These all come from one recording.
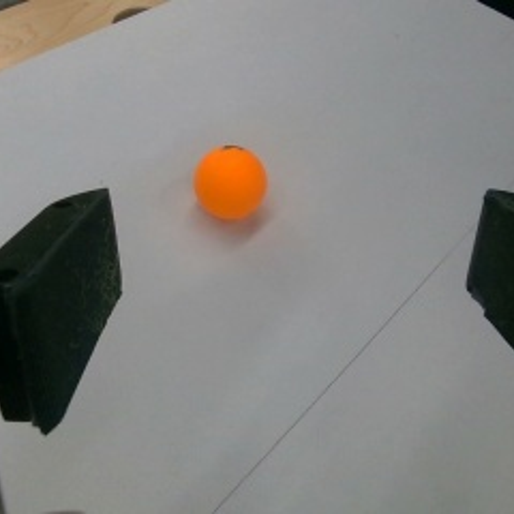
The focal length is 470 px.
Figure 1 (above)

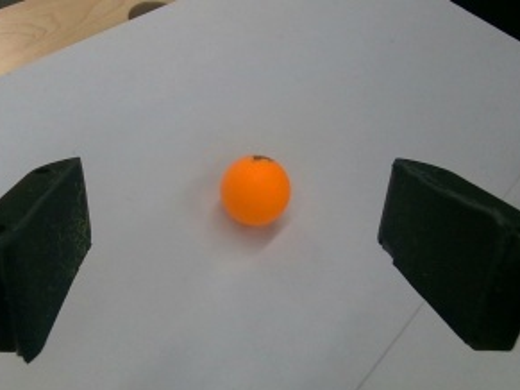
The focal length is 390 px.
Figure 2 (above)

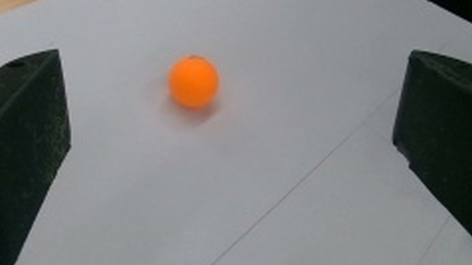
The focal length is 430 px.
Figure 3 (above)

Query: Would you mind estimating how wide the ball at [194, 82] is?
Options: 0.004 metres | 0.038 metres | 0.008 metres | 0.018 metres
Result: 0.038 metres
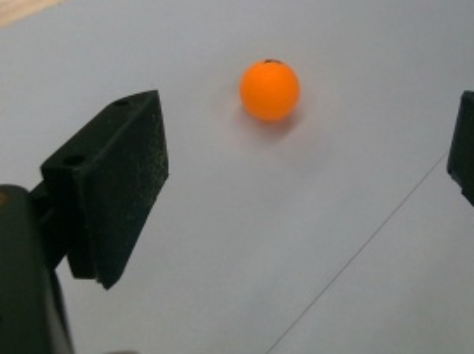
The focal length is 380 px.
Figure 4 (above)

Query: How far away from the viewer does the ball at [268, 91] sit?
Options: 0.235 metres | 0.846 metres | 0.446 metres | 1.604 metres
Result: 0.235 metres
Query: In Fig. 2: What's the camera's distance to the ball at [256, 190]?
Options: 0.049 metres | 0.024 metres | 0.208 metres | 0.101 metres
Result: 0.208 metres
